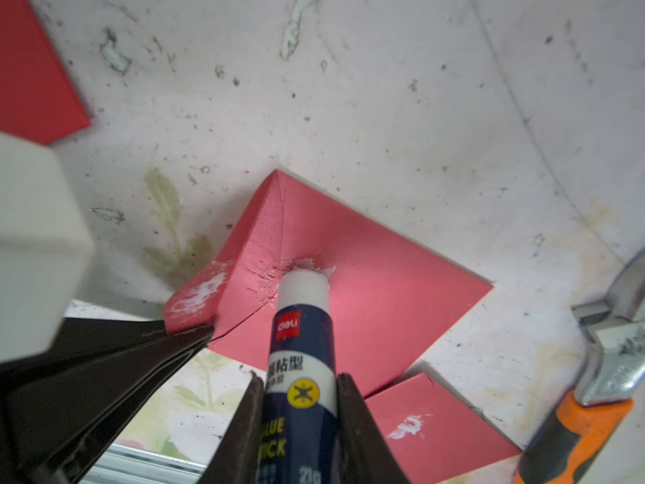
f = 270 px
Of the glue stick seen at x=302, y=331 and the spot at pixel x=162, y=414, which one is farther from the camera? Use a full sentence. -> Depth comparison of the spot at pixel x=162, y=414 and the glue stick seen at x=302, y=331: the farther is the spot at pixel x=162, y=414.
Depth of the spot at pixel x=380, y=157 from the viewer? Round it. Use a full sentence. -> The distance from the camera to the spot at pixel x=380, y=157 comes out to 0.11m.
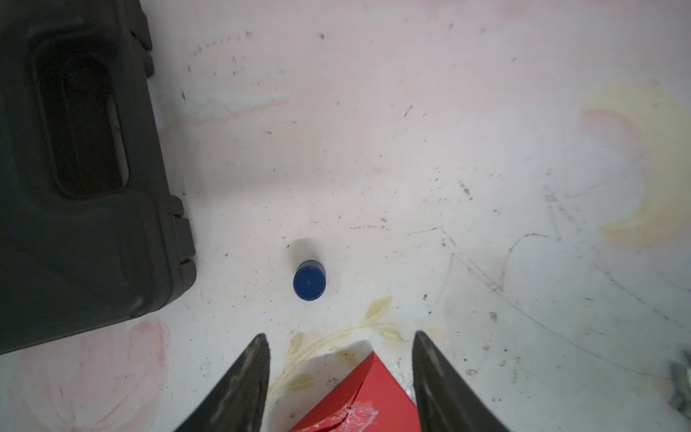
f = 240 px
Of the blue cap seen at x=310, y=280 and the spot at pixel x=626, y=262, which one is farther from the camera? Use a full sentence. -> Depth comparison of the spot at pixel x=626, y=262 and the blue cap seen at x=310, y=280: the farther is the spot at pixel x=626, y=262.
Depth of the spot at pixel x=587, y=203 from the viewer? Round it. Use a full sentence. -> The distance from the camera to the spot at pixel x=587, y=203 comes out to 0.23m.
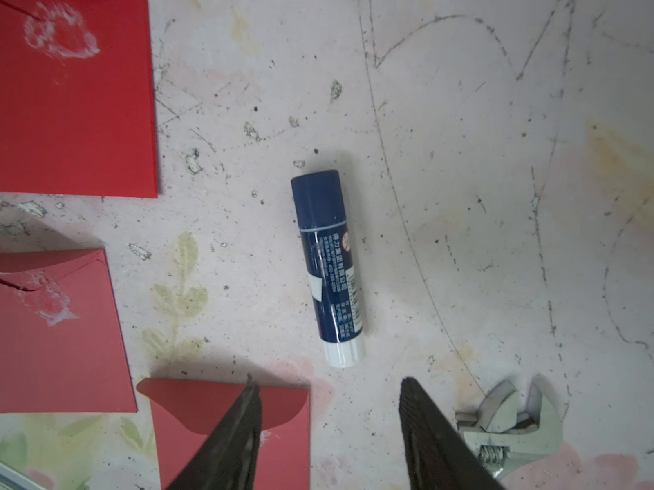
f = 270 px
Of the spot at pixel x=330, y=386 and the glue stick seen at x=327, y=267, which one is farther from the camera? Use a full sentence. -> Depth comparison of the glue stick seen at x=327, y=267 and the spot at pixel x=330, y=386: the farther is the spot at pixel x=330, y=386.
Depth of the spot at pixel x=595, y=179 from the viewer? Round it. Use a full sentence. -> The distance from the camera to the spot at pixel x=595, y=179 comes out to 0.14m.
